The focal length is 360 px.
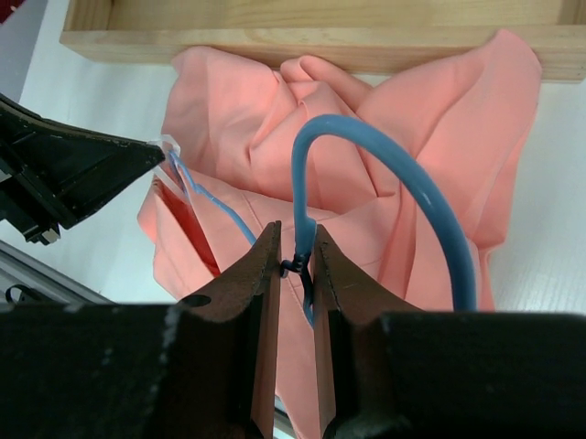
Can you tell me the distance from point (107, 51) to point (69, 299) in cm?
32.6

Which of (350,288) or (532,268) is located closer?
(350,288)

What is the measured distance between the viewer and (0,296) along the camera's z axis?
0.525 m

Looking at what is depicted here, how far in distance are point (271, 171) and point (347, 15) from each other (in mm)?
184

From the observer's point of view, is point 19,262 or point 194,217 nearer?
point 194,217

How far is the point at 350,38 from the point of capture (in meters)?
0.303

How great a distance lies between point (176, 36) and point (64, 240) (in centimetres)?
32.2

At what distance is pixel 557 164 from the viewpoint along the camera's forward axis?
28.0 cm

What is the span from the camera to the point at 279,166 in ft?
1.028

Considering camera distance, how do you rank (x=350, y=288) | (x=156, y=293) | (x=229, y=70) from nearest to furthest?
1. (x=350, y=288)
2. (x=229, y=70)
3. (x=156, y=293)

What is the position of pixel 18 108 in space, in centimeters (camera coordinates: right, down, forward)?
(-18.8, -7.7, 23.9)

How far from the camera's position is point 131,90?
1.547 feet

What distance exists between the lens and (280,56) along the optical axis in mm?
345

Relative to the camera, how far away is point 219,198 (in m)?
0.290

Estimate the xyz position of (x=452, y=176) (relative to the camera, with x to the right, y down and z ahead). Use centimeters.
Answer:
(12.2, -3.6, 28.0)

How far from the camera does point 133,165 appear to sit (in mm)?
275

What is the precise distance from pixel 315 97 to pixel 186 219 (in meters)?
0.149

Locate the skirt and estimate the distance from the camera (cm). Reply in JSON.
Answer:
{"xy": [458, 119], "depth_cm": 27.2}
